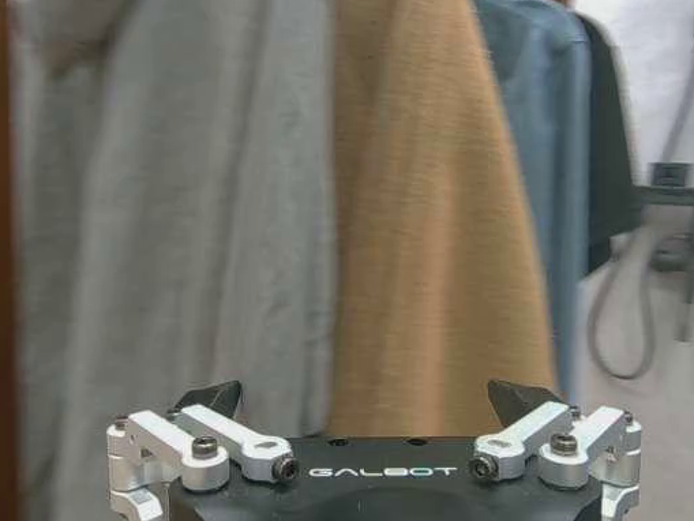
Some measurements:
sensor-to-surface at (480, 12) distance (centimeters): 45
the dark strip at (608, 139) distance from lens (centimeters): 47
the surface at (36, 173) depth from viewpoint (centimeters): 33
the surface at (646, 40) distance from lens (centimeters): 143
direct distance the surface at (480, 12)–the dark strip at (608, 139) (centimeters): 16
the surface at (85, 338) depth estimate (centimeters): 29
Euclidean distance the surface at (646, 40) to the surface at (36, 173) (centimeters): 157
